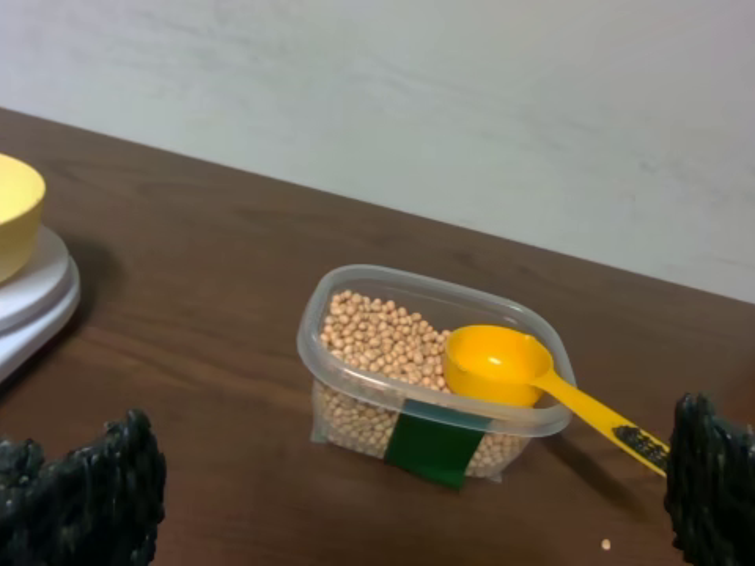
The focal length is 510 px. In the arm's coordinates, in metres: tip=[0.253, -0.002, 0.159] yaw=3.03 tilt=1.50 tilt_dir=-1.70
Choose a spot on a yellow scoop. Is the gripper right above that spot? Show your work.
Yellow scoop: at (497, 360)
Going straight down, the gripper lands: below the picture
Offset right in the picture ≈ 0.084 m
Offset up in the picture ≈ 0.190 m
Picture right, in the arm's axes = (cos(yaw), sin(yaw)) = (cos(3.03), sin(3.03)) = (-0.994, 0.111)
Picture up, in the arm's axes = (-sin(yaw), cos(yaw)) = (-0.111, -0.994)
Move = offset right · picture right + offset up · picture up = 0.084 · (-0.994, 0.111) + 0.190 · (-0.111, -0.994) = (-0.105, -0.180) m
Goal = tip + move = (0.253, -0.002) + (-0.105, -0.180) = (0.148, -0.182) m
Distance to move = √((-0.105)² + (-0.180)²) = 0.208 m
Lined up (within 0.02 m)? 0.208 ≥ 0.02, so no
